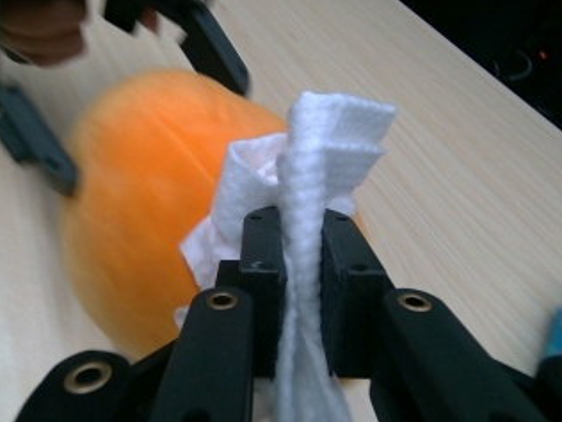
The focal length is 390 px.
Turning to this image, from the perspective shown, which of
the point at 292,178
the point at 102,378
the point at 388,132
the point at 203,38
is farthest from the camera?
the point at 388,132

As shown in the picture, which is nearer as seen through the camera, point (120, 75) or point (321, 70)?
point (120, 75)

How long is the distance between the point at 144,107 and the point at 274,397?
0.303 ft

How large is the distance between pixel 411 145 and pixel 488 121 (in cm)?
13.3

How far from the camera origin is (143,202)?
106mm

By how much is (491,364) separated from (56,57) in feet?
0.735

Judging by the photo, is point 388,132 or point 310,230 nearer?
point 310,230

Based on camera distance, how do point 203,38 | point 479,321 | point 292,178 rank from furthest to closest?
point 479,321, point 203,38, point 292,178

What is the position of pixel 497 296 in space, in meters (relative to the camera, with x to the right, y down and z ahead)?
(0.147, 0.058, 0.274)

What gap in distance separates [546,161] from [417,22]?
27.1 cm

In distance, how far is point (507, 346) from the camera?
25.0cm

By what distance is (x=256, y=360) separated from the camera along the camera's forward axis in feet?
0.244

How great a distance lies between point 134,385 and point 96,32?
1.142 ft

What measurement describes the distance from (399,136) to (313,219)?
29.7cm

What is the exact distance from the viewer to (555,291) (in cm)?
29.5

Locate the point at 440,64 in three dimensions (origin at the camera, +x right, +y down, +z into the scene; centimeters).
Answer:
(19.6, -18.0, 48.8)

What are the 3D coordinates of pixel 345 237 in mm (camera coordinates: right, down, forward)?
(14, 6, 86)

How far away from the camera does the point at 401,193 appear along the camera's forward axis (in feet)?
1.020

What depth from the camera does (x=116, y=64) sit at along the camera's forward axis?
0.303m

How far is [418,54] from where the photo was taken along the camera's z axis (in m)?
0.490

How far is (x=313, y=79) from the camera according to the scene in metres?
0.377

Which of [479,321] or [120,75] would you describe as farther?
[120,75]

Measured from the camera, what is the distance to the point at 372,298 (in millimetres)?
73
